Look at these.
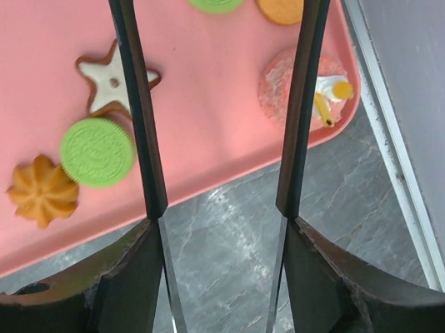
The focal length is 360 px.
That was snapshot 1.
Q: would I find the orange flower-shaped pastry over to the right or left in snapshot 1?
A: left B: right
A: A
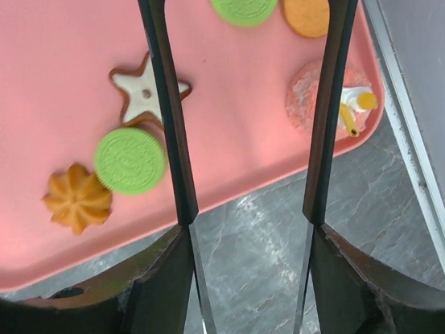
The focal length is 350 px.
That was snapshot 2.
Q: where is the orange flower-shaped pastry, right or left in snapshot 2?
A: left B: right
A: A
